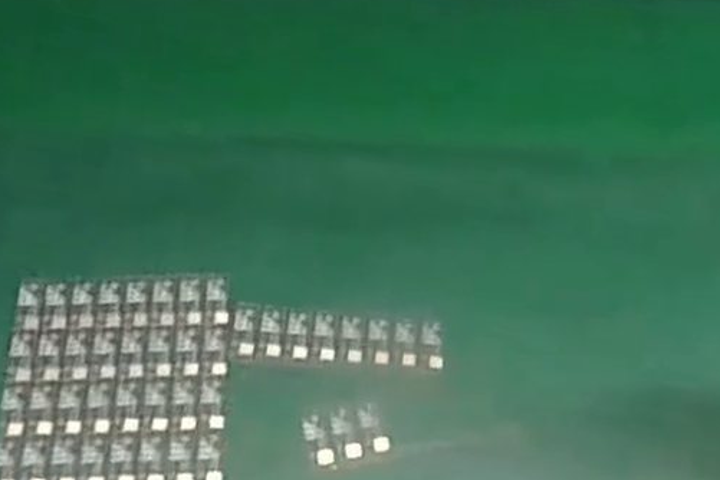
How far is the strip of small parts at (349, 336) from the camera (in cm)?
47.6
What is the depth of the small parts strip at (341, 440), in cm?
45.3
